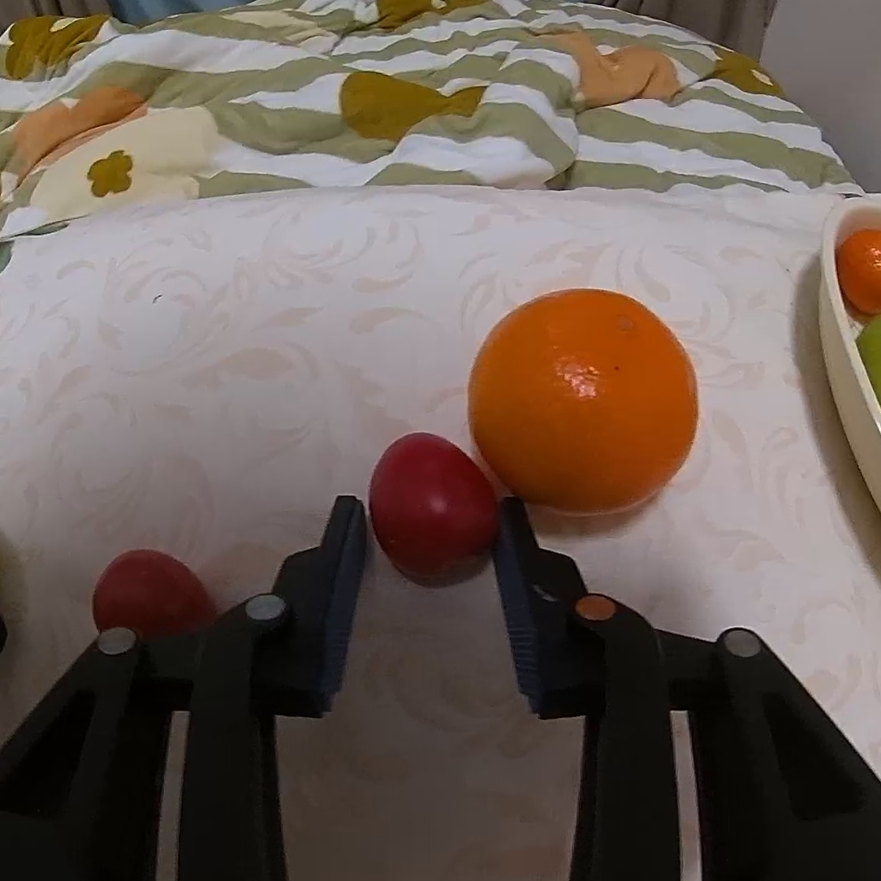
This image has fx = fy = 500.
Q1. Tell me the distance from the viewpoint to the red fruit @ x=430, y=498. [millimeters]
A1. 105

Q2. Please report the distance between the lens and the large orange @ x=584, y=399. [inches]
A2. 3.9

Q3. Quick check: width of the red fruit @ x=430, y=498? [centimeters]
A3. 2.8

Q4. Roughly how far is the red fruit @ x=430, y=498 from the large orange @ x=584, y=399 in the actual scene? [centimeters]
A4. 3.8

